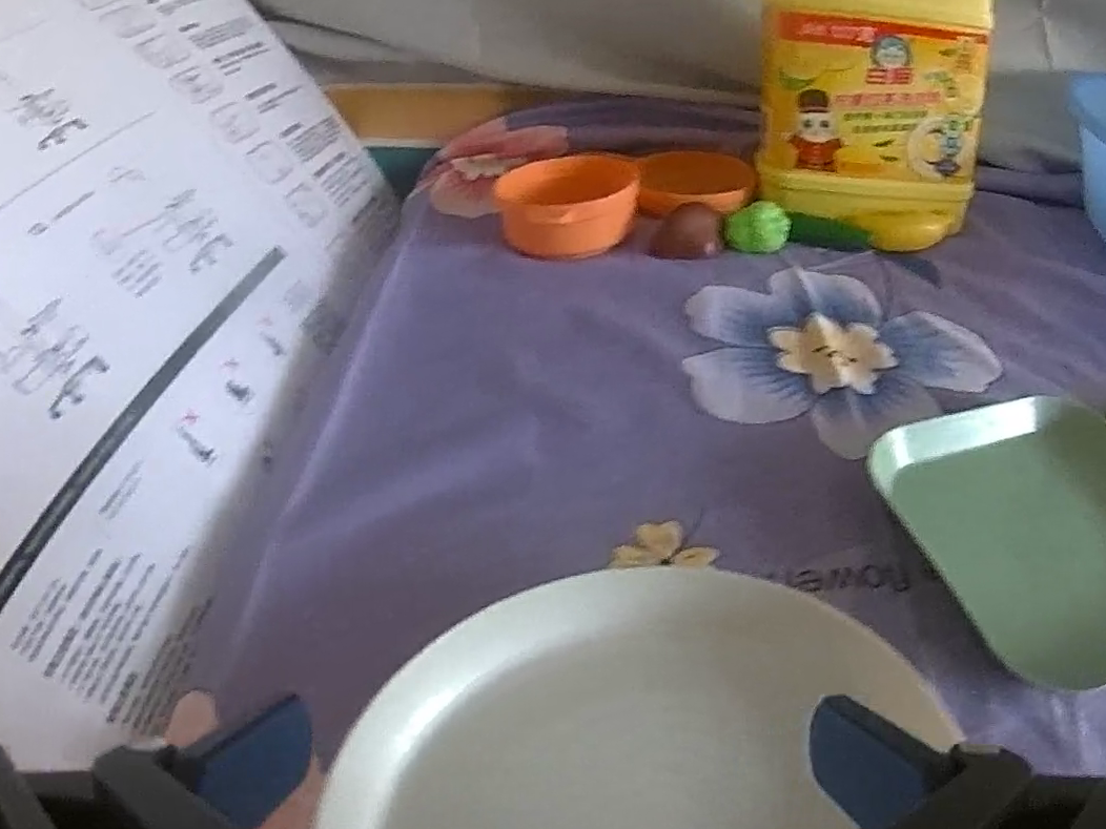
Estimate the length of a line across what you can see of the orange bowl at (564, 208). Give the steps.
Actual size ~ 8.5 cm
Opposite edges: (501, 217), (637, 198)
Size in pixels = sqrt((637 - 501)**2 + (217 - 198)**2) = 137 px
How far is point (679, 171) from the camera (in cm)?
51.3
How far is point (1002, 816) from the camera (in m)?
0.075
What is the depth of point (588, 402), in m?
0.363
